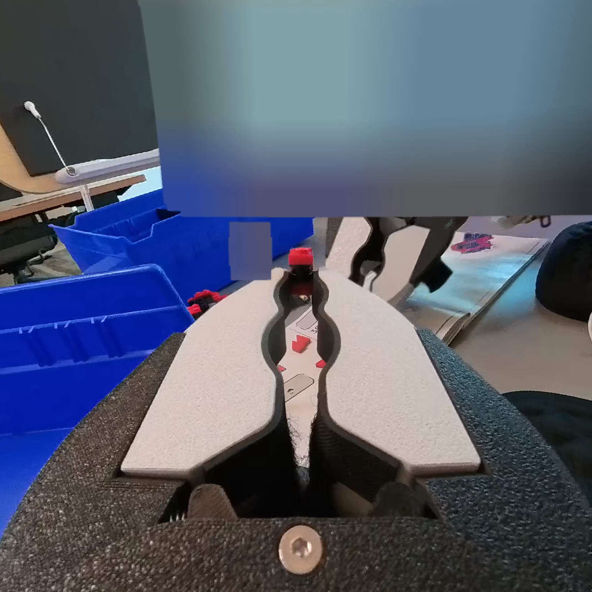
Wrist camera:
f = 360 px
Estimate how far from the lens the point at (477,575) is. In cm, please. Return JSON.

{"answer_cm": 4.6}

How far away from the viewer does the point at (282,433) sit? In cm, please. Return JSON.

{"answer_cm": 7.7}

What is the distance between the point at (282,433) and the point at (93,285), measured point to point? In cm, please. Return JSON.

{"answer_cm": 16.9}

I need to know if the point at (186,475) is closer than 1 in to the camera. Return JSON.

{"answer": false}

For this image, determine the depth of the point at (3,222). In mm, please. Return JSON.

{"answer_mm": 1572}

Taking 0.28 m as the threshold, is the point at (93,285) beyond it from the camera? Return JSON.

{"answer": false}

